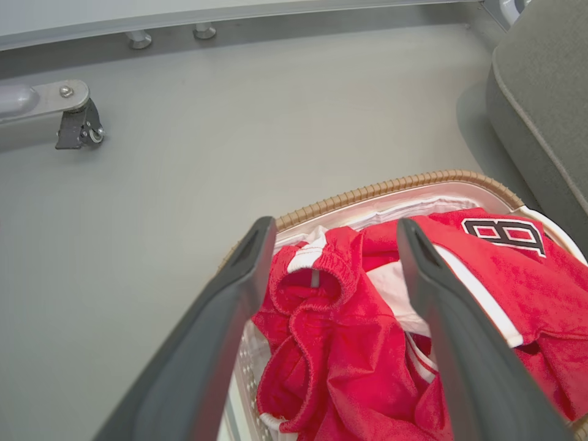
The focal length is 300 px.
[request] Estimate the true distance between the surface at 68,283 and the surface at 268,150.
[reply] 322 millimeters
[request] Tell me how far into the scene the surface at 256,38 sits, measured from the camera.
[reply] 580 millimeters
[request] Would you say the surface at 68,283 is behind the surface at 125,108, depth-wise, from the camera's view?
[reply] no
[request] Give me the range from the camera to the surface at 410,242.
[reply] 98 millimeters
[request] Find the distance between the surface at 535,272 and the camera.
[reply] 204 millimeters
